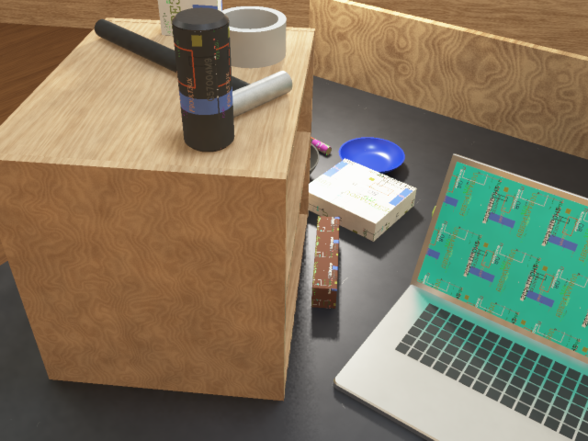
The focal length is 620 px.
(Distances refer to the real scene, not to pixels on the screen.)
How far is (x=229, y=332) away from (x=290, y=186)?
0.808ft

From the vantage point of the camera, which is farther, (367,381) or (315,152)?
(315,152)

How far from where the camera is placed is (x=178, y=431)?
780 millimetres

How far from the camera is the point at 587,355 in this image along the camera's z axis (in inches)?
33.79

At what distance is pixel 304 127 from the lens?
39.95 inches

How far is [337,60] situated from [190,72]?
101.6cm

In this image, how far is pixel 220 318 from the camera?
0.735 m

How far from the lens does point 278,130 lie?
0.684 meters

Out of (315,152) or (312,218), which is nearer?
(312,218)

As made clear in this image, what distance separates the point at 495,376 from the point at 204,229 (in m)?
0.457

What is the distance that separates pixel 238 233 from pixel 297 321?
0.316 meters

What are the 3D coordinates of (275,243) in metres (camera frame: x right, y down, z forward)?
(-0.020, 0.024, 0.656)

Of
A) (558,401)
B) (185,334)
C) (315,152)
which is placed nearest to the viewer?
(185,334)

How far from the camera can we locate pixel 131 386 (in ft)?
2.727

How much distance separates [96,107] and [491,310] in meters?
0.614

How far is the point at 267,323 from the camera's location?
0.732 metres

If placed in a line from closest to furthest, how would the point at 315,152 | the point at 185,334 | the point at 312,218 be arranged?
1. the point at 185,334
2. the point at 312,218
3. the point at 315,152

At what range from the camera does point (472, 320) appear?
3.026 ft

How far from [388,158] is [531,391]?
0.599m

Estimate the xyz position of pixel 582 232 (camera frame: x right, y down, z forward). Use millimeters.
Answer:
(388, 17, 838)

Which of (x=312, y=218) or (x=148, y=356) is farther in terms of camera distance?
(x=312, y=218)

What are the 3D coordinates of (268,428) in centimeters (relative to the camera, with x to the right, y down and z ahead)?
(-3.2, 26.2, 78.5)

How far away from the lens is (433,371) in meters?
0.846
